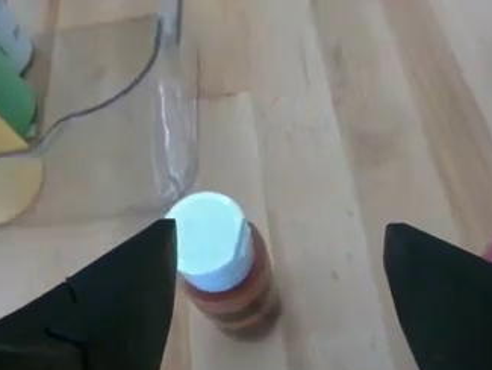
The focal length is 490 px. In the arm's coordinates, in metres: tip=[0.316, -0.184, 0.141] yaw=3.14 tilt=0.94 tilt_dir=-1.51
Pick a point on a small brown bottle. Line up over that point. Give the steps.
Small brown bottle: pixel (224, 258)
Spot straight below the gripper: (286, 363)
Offset right in the image ≈ -0.017 m
Offset up in the image ≈ 0.010 m
Image right, in the arm's axes = (cos(yaw), sin(yaw)) = (cos(3.14), sin(3.14)) = (-1.000, 0.002)
Image up, in the arm's axes = (-sin(yaw), cos(yaw)) = (-0.002, -1.000)
Move = offset right × image right + offset up × image up = -0.017 × (-1.000, 0.002) + 0.010 × (-0.002, -1.000) = (0.017, -0.010) m
Target = tip + move = (0.316, -0.184) + (0.017, -0.010) = (0.333, -0.194) m
Length of the move = √(0.017² + (-0.010)²) = 0.01972 m
Lined up before the move (within 0.02 m)? 0.01972 < 0.02, so yes
